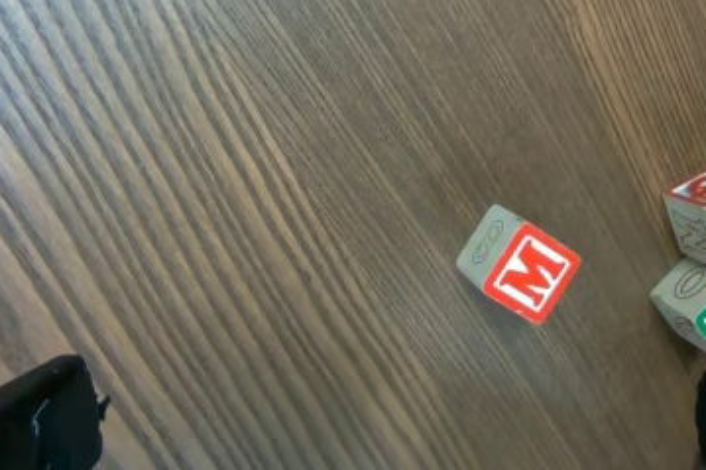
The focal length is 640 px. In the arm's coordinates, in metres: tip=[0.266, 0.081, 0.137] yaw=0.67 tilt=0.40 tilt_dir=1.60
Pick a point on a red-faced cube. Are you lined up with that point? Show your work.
Red-faced cube: pixel (518, 264)
Where the gripper would land: (309, 197)
Offset right in the image ≈ 0.072 m
Offset up in the image ≈ -0.022 m
Image right, in the arm's axes = (cos(yaw), sin(yaw)) = (cos(0.67), sin(0.67)) = (0.784, 0.621)
Image up, in the arm's axes = (-sin(yaw), cos(yaw)) = (-0.621, 0.784)
Move = offset right × image right + offset up × image up = 0.072 × (0.784, 0.621) + (-0.022) × (-0.621, 0.784) = (0.070, 0.027) m
Goal = tip + move = (0.266, 0.081) + (0.070, 0.027) = (0.336, 0.108) m
Distance to move = √(0.070² + 0.027²) = 0.075 m
Lined up (within 0.02 m)? 0.075 ≥ 0.02, so no
